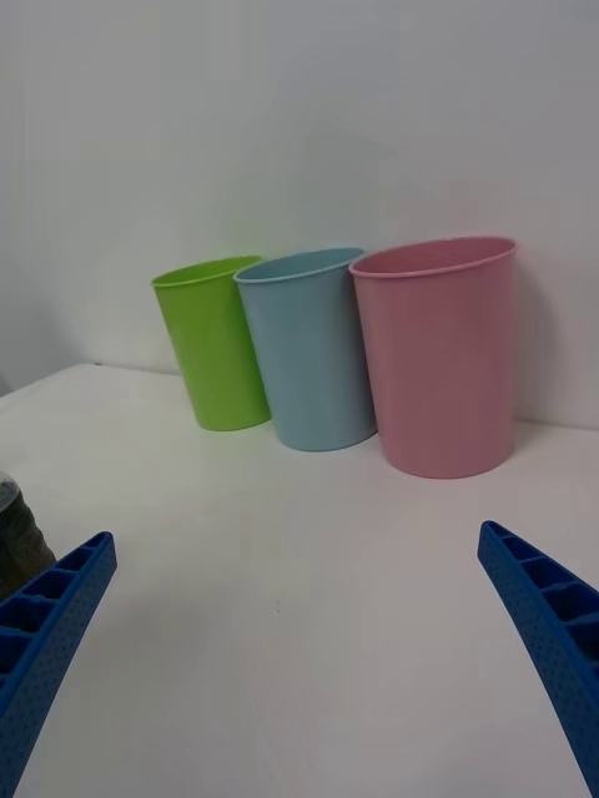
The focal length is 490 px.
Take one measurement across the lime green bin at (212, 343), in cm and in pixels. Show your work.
Real span ≈ 26.2 cm
Edges: (206, 262), (230, 430)
Apparent span = √((230 − 206)² + (430 − 262)²) = 170 px
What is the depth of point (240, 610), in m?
0.404
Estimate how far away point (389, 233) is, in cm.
59.7
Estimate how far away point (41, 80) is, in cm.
82.9
